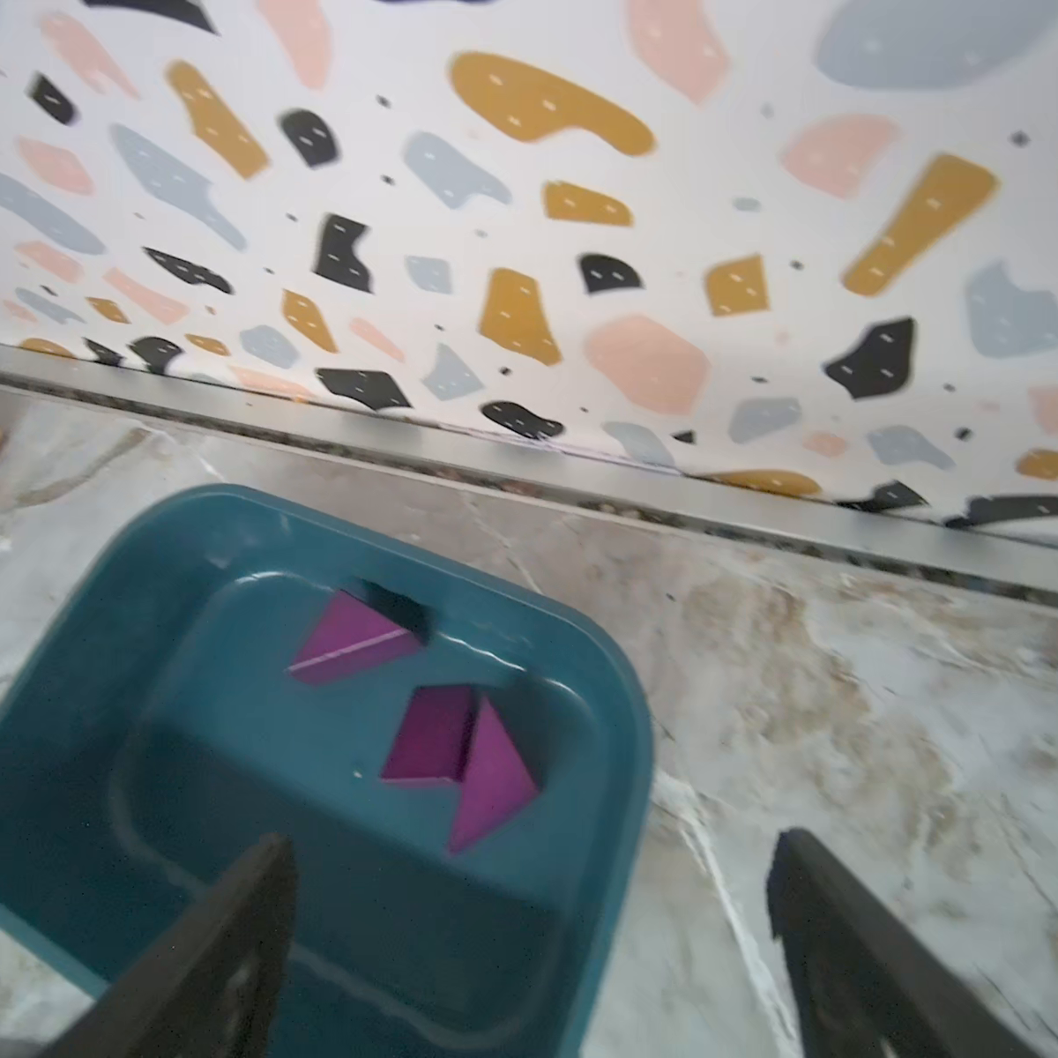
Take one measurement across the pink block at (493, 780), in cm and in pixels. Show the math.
Actual span ~ 3.0 cm
Edges: (463, 774), (537, 790)
Span in the image = sqrt((537 - 463)**2 + (790 - 774)**2) = 76 px
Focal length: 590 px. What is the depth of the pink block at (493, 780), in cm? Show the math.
Depth = focal length * actual span / span in the image = 590 * 3.0 / 76 = 23.3 cm
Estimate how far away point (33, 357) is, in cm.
42.7
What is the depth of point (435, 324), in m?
0.294
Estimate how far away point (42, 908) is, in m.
0.212
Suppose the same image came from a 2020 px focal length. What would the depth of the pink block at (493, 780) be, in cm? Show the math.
Depth = focal length * actual span / span in the image = 2020 * 3.0 / 76 = 79.7 cm
